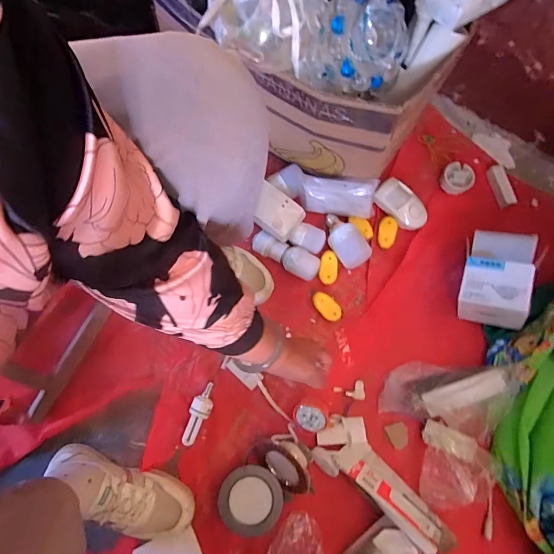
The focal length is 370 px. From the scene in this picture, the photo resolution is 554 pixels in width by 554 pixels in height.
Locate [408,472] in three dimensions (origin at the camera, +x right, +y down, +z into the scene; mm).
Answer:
(220, 329, 625)

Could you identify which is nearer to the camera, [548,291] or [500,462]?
[500,462]

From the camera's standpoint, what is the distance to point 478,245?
64.6 centimetres

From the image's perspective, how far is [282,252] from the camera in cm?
67.3

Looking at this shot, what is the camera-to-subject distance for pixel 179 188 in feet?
1.00

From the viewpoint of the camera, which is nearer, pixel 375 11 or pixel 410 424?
pixel 375 11

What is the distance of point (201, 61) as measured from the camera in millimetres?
269

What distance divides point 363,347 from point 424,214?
278mm

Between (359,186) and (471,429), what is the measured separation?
44.5 cm

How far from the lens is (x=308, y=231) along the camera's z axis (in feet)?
2.24

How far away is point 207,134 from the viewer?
0.906ft

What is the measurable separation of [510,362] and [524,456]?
143mm

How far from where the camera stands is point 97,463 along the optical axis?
565mm

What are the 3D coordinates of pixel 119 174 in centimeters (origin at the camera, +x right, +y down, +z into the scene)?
(-9.1, -5.9, 21.6)

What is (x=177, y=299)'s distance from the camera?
1.110 ft

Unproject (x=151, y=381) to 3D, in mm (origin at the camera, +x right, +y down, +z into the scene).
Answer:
(-222, 184, 655)

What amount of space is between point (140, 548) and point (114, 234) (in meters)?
0.61

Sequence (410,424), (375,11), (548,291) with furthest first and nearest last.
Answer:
(548,291) → (410,424) → (375,11)

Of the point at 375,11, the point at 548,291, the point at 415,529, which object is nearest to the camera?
the point at 375,11

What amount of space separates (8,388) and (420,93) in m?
0.79

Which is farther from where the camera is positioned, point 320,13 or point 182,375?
point 182,375

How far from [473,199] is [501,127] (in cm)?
16.8

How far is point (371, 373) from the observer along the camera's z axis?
2.162ft
